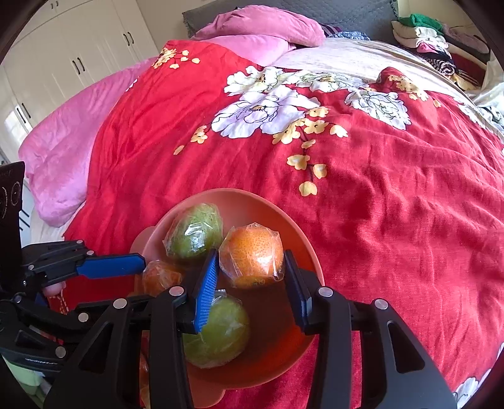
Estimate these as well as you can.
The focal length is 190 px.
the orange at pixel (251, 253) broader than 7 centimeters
no
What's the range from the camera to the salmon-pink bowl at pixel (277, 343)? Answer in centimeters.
Estimated at 9.0 centimeters.
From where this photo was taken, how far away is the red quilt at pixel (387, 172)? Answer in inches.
It's 5.3 inches away.
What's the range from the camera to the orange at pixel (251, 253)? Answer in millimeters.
The depth is 99 millimeters.
